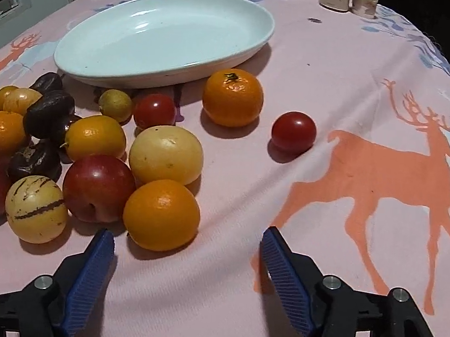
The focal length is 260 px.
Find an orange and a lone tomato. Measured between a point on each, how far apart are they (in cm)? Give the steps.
Orange: pixel (233, 97), depth ≈ 16.6 cm
Lone tomato: pixel (294, 131), depth ≈ 15.3 cm
Difference across the image ≈ 4.4 cm
Depth difference = 16.6 - 15.3 = 1.3 cm
Straight-line distance = sqrt(difference across the image^2 + depth difference^2) = sqrt(4.4^2 + 1.3^2) = 4.6 cm
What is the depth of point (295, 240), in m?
0.127
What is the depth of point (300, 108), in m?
0.194
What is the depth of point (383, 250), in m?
0.114
